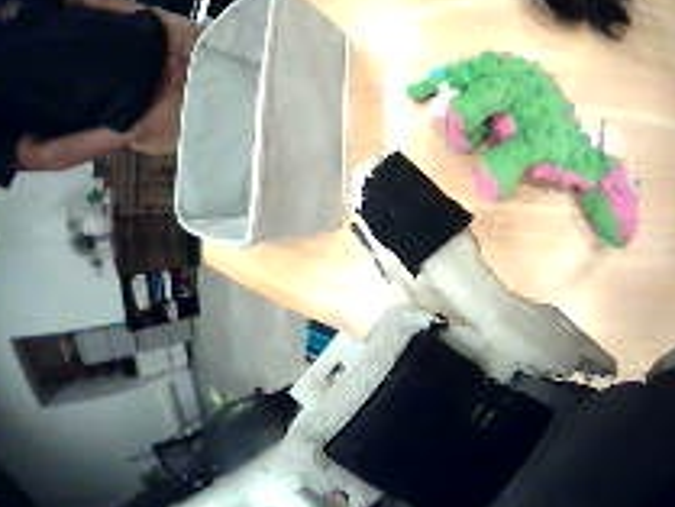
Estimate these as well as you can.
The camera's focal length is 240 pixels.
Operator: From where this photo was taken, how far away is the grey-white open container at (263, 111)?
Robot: Depth: 209mm.
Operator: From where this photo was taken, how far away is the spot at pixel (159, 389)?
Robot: Depth: 2711mm.
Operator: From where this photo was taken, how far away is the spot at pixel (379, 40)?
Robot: Depth: 271mm.
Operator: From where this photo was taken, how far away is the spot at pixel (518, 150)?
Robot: Depth: 174mm.
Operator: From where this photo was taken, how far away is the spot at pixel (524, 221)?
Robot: Depth: 235mm.
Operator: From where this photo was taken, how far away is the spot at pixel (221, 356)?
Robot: Depth: 2464mm.
